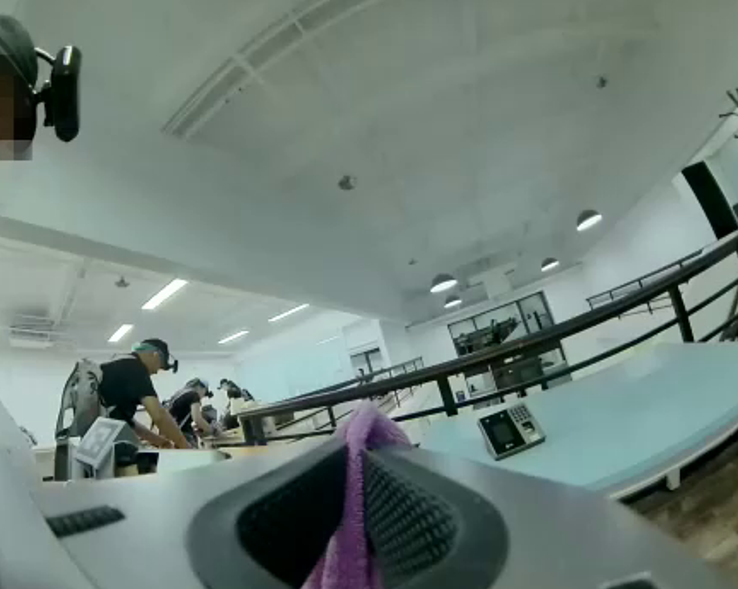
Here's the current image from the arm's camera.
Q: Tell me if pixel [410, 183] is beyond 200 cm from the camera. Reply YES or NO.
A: YES
